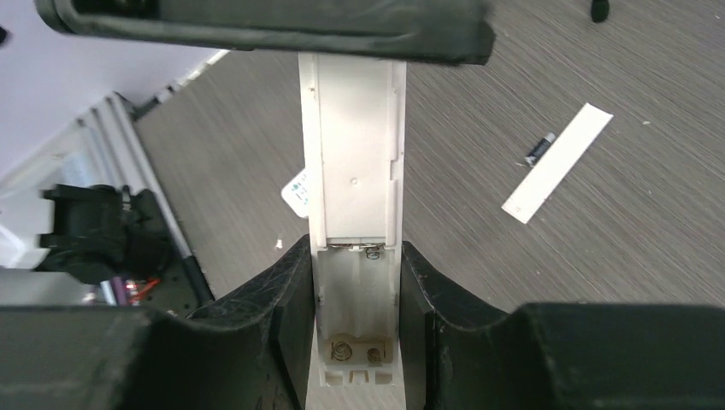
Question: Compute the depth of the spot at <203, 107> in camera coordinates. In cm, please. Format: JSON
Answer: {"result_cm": 54.3}

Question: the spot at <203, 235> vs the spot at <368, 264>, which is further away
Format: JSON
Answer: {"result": "spot at <203, 235>"}

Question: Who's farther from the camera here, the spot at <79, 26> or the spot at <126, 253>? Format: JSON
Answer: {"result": "spot at <126, 253>"}

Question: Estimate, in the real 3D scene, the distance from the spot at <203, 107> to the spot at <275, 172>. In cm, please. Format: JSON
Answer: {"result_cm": 17.6}

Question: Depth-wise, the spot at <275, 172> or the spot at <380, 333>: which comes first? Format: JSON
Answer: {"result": "spot at <380, 333>"}

